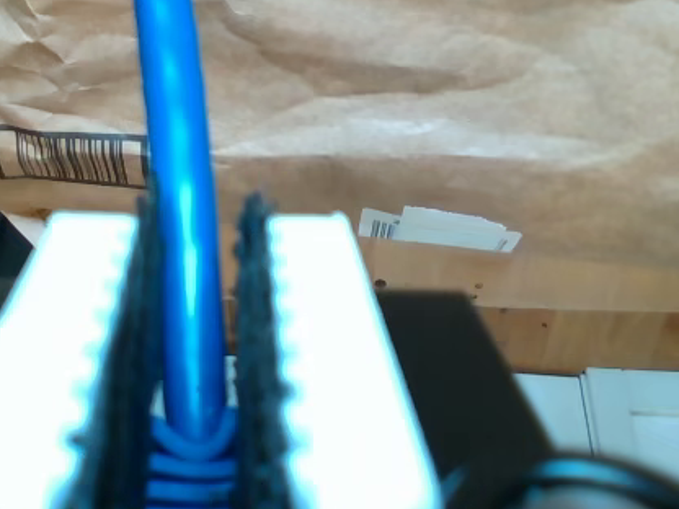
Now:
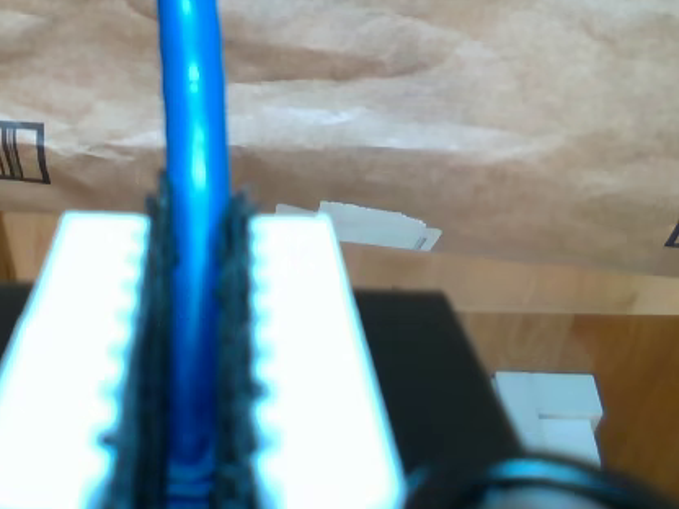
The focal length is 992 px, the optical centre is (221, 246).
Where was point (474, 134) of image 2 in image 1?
[552, 143]
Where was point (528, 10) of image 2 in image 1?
[604, 26]
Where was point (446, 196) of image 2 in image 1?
[525, 201]
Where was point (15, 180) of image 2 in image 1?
[120, 186]
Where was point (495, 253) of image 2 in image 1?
[574, 255]
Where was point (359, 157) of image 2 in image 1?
[442, 165]
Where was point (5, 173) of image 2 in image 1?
[111, 180]
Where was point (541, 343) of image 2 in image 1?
[632, 339]
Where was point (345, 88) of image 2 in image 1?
[428, 101]
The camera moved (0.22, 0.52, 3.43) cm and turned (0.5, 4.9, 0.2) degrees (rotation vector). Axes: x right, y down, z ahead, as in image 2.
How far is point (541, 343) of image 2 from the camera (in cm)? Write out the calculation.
Same point in image 1: (632, 339)
Lens distortion: small
With the camera's turn undone = (632, 339) rotated by (-0.5, -4.9, -0.2) degrees = (536, 343)
Parallax in x = 536 - 541 = -5 px, too small to triangulate
Estimated depth: about 190.6 cm
